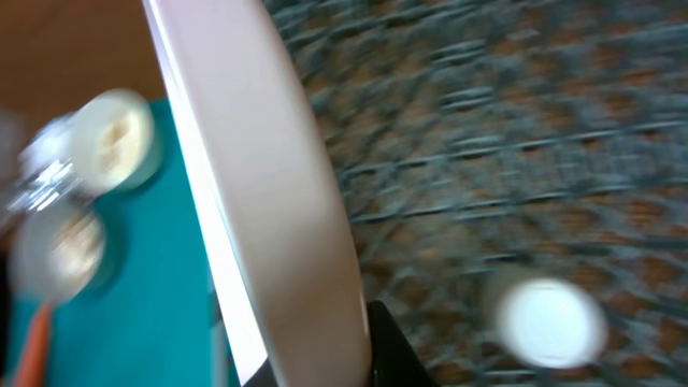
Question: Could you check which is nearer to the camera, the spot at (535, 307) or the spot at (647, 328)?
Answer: The spot at (535, 307) is the nearer one.

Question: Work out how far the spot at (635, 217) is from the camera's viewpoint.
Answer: 0.300 m.

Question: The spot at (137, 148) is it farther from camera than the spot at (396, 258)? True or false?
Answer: True.

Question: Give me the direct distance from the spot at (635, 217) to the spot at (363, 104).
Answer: About 0.272 m apart.

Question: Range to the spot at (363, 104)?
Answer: Maybe 0.382 m.

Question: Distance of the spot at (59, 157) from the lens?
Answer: 0.424 m, roughly.

